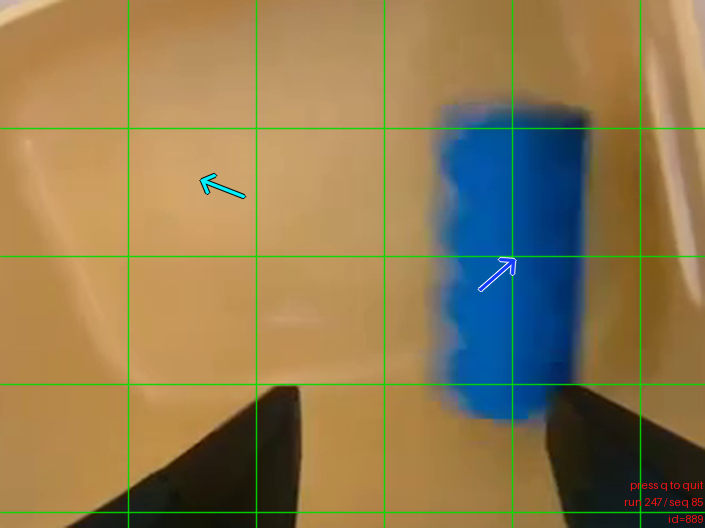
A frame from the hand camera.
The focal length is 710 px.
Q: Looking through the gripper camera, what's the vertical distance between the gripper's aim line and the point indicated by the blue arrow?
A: Estimate: 0.8 cm up.
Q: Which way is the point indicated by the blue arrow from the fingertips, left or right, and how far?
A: Best guess: 2.3 cm right.
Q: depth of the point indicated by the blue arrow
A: 15.3 cm or so.
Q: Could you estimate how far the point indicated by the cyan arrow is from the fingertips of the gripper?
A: That's about 12.8 cm.
